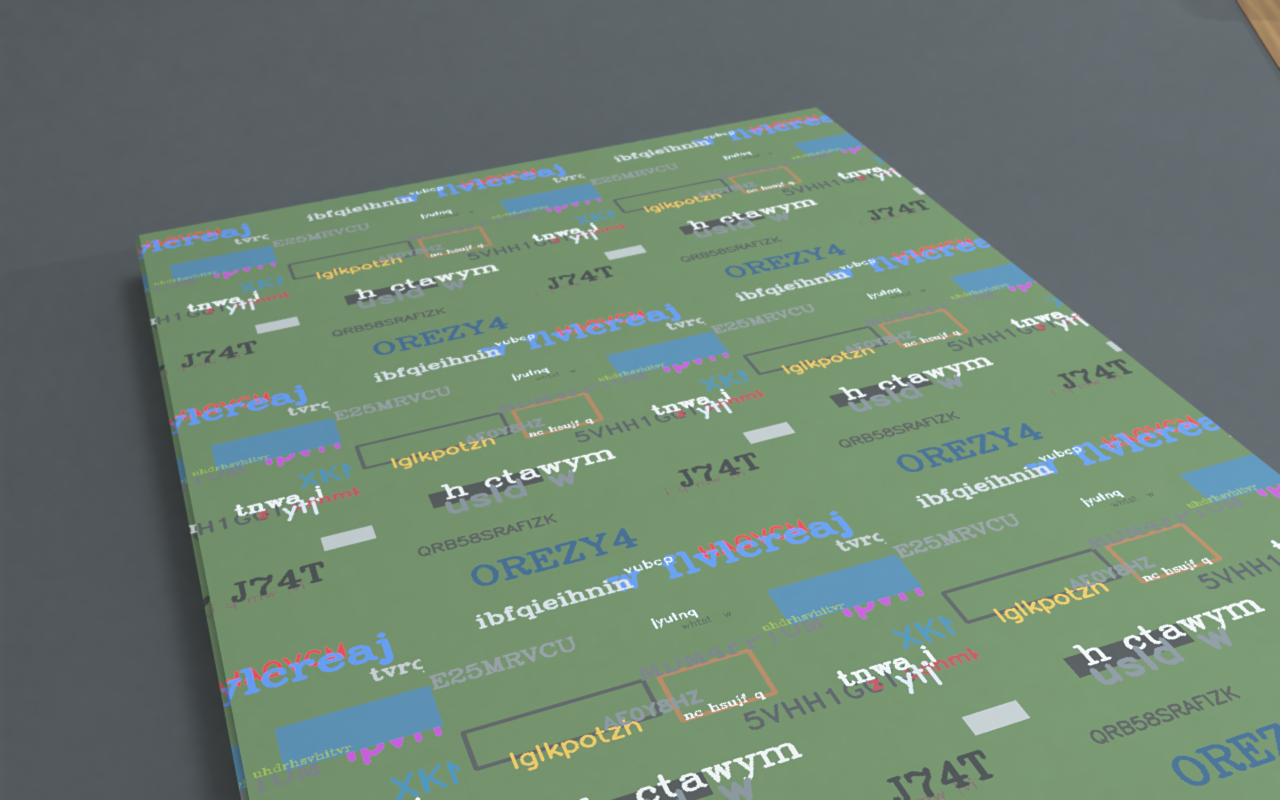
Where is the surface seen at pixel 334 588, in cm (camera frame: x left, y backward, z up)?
(4.4, -21.4, -2.7)

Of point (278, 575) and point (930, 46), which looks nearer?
point (278, 575)

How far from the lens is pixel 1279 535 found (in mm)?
215

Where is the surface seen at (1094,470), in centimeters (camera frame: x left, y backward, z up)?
(-7.0, -23.0, -1.1)

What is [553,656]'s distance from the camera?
0.201 metres

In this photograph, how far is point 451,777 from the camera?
0.183 metres

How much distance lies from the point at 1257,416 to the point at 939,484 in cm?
6.7

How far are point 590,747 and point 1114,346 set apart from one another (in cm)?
12.6

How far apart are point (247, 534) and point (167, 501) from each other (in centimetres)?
3.1

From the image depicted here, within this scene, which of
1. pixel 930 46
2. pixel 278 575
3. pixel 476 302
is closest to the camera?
pixel 278 575

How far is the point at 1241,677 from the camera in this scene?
0.192 metres

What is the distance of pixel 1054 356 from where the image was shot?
0.258m

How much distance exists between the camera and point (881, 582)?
0.690 ft

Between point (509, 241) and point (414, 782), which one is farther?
point (509, 241)

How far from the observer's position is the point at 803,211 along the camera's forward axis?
12.15 inches

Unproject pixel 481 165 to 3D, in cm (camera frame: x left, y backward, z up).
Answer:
(3.8, -35.8, 5.6)

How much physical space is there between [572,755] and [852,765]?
34 millimetres

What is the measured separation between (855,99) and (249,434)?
197mm

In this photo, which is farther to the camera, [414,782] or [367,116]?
[367,116]

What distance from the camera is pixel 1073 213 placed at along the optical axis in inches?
12.75

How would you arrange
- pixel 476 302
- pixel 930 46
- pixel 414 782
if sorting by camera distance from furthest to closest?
pixel 930 46, pixel 476 302, pixel 414 782

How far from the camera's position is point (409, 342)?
0.271 metres

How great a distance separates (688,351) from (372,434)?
0.188ft
